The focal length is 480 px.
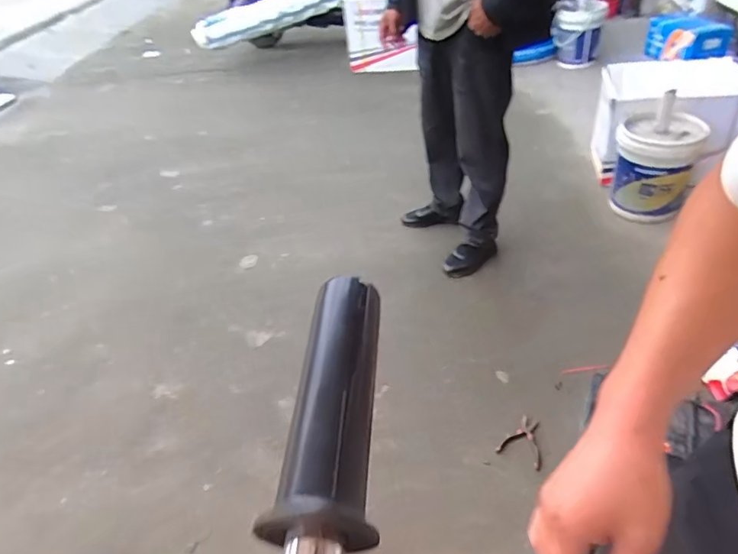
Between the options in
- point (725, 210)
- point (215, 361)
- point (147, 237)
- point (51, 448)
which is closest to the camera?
point (725, 210)

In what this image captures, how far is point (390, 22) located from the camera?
1328 mm

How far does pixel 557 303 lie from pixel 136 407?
1.294m

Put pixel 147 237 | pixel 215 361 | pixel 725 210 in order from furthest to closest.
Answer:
pixel 147 237 → pixel 215 361 → pixel 725 210

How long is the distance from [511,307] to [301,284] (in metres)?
0.745

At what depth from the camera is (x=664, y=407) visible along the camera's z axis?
0.326 m

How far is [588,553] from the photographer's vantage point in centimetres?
30.7

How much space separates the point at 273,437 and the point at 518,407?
2.240ft

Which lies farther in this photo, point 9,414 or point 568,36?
point 568,36

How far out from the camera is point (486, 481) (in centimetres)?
118.3

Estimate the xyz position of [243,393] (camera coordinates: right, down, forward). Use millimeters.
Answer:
(-368, 342, 1449)

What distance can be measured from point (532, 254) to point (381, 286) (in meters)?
0.568

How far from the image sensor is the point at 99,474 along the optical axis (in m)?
1.268

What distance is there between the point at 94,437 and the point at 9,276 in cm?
92.5

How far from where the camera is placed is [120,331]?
148.0cm

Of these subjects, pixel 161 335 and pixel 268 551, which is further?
pixel 161 335

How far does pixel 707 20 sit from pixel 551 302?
5.419 feet

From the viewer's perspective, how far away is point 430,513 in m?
1.135

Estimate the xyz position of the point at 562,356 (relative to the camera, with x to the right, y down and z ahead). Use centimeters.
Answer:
(56.6, 23.2, 138.6)

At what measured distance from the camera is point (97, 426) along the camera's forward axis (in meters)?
1.326

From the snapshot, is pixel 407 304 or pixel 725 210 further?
pixel 407 304

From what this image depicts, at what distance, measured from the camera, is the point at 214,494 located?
3.974 ft

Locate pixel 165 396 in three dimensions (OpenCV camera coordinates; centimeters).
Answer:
(-56.9, 33.4, 138.7)
